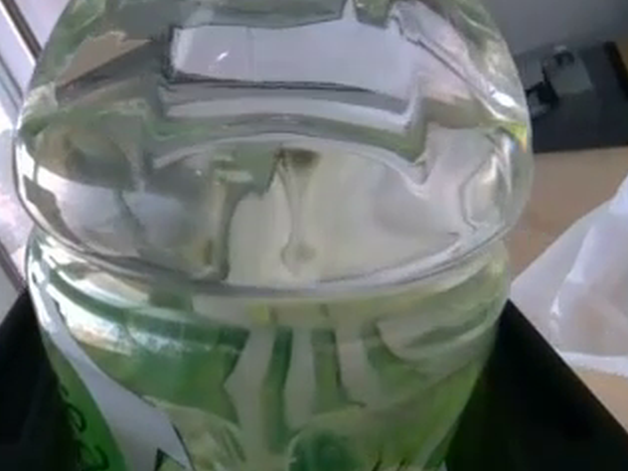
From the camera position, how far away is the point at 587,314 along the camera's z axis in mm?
482

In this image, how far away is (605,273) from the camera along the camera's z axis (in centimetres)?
50.1

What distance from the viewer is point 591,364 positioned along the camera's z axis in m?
0.410

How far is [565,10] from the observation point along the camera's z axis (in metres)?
0.932

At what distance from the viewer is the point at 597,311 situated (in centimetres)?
48.5

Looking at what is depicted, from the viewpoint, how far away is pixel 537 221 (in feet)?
2.417

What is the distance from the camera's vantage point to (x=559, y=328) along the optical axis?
1.539 feet
